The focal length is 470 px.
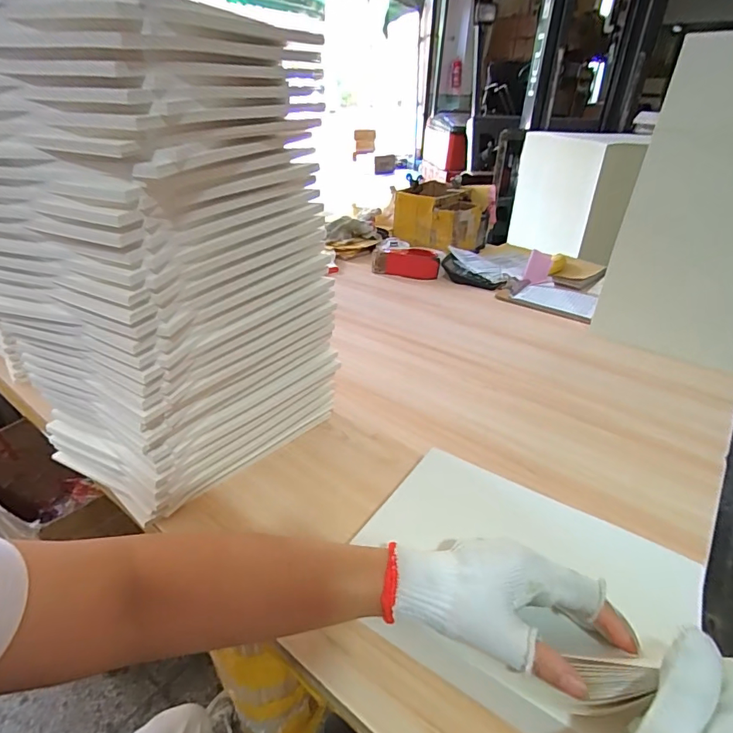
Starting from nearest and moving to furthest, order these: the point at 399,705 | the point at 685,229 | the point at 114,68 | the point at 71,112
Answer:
the point at 114,68 < the point at 71,112 < the point at 399,705 < the point at 685,229

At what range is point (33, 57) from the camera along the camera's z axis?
0.289m

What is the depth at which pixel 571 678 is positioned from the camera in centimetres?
28.3

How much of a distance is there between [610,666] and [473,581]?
0.091m

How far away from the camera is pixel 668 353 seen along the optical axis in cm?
82.6

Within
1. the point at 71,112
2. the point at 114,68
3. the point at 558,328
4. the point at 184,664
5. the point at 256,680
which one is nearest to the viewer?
the point at 114,68

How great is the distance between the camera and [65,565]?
291 mm

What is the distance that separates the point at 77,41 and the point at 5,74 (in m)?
0.071

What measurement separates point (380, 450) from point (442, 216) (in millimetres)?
798

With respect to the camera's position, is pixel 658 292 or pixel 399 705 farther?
pixel 658 292

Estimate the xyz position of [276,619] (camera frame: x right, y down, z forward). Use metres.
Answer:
(-0.063, 0.175, 0.323)

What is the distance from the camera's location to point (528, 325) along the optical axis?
0.920 meters

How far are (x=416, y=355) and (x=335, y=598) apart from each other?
1.734 feet

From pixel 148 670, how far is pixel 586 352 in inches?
47.01

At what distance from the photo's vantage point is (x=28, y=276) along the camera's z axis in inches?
15.03

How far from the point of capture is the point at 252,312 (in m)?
0.467

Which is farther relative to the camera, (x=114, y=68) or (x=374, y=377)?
(x=374, y=377)

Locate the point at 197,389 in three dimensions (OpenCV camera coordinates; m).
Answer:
(-0.159, 0.021, 0.439)

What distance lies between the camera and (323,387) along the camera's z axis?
0.611 meters

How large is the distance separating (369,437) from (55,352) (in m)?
0.358

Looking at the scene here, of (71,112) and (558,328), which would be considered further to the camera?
(558,328)

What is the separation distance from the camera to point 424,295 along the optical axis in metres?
1.038

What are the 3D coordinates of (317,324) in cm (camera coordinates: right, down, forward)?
(-5.9, -5.0, 55.9)
